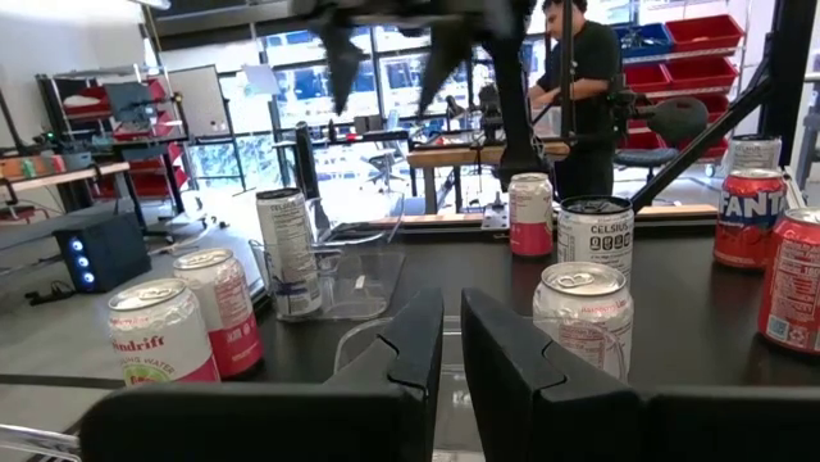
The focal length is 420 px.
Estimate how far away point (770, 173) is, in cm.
55.9
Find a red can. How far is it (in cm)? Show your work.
Position in the image: (752, 194)
Edges: (744, 267), (756, 170)
Size in pixels = sqrt((756 - 744)^2 + (267 - 170)^2) = 98 px
Physical size ≈ 13.2 cm
Depth = focal length * physical size / size in pixels = 420 * 13.2 / 98 = 56.6 cm
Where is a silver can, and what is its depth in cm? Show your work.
Position in the image: (279, 204)
Edges: (265, 257), (311, 249)
Size in pixels = sqrt((311 - 265)^2 + (257 - 249)^2) = 47 px
Physical size ≈ 5.6 cm
Depth = focal length * physical size / size in pixels = 420 * 5.6 / 47 = 50.0 cm
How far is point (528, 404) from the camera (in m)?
0.06
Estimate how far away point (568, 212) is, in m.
0.35
